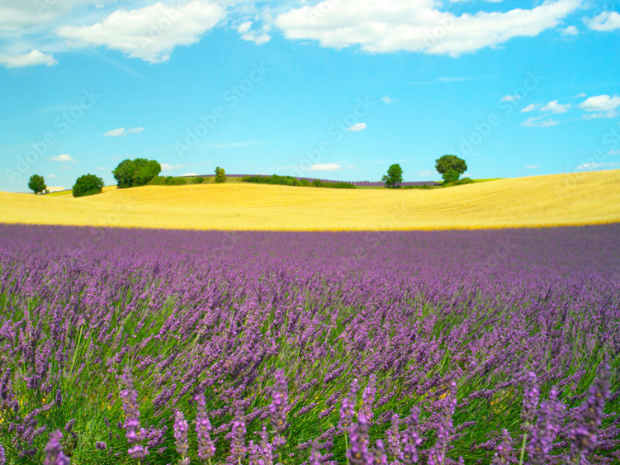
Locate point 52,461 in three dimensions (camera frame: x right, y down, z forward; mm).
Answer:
(-418, 371, 661)

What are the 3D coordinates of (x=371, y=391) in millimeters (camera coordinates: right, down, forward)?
(168, 440, 1215)

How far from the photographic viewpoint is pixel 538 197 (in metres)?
25.5

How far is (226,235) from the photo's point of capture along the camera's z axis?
1148 centimetres

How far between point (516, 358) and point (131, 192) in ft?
130

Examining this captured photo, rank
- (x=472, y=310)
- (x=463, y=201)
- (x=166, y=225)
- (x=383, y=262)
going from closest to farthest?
(x=472, y=310), (x=383, y=262), (x=166, y=225), (x=463, y=201)

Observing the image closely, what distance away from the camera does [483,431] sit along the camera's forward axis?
1878 millimetres

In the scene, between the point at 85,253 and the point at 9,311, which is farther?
the point at 85,253

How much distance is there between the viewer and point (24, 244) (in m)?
6.10

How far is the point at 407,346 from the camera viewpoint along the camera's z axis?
6.84ft

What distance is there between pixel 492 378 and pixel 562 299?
1.93 metres

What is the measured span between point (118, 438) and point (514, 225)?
19311 millimetres

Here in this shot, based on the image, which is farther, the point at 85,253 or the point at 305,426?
the point at 85,253

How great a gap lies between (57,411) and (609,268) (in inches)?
269

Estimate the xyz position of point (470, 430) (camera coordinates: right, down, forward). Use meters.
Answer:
(0.66, 0.83, 1.88)

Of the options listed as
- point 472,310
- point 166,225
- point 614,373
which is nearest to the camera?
point 614,373

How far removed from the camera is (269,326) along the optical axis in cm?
222

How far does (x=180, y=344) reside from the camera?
2102 mm

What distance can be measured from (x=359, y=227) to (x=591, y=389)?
686 inches

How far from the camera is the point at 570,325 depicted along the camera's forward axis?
120 inches

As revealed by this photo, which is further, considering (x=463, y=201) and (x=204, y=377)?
(x=463, y=201)

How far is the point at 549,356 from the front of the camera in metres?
2.33

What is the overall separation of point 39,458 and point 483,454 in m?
1.71
